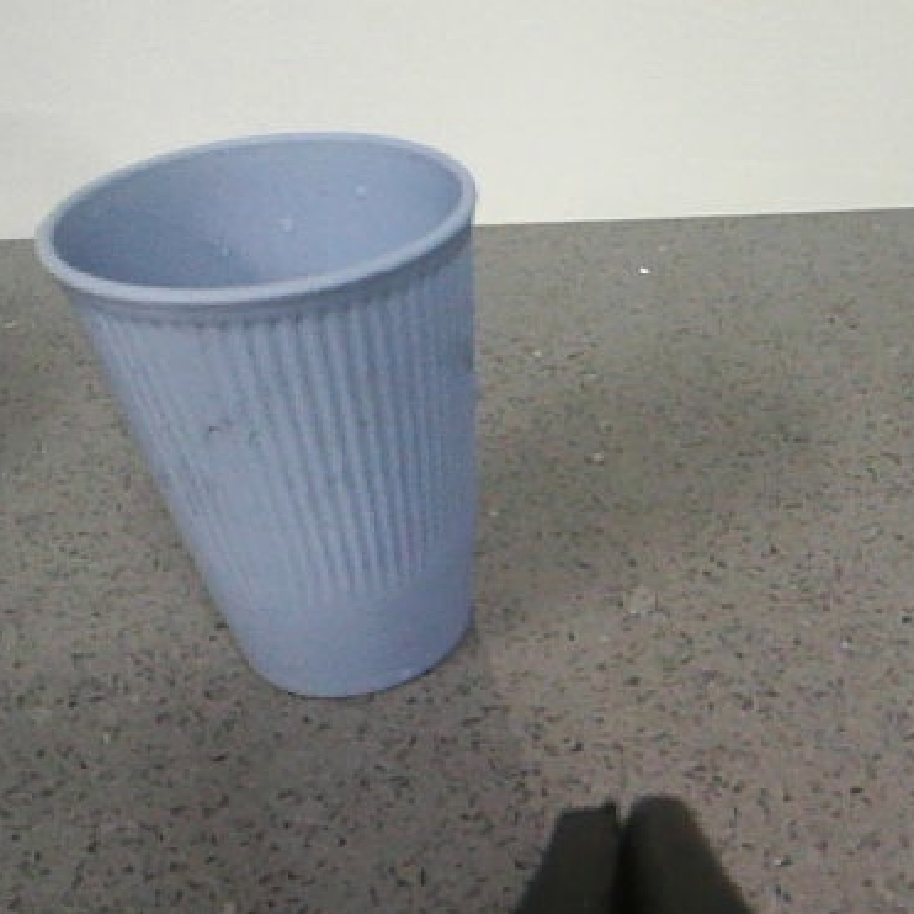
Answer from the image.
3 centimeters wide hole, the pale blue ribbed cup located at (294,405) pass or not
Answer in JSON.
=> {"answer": false}
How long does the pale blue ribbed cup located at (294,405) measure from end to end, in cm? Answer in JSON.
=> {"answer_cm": 12.0}
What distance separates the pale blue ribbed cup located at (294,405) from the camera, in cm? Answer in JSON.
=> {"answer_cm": 21.9}
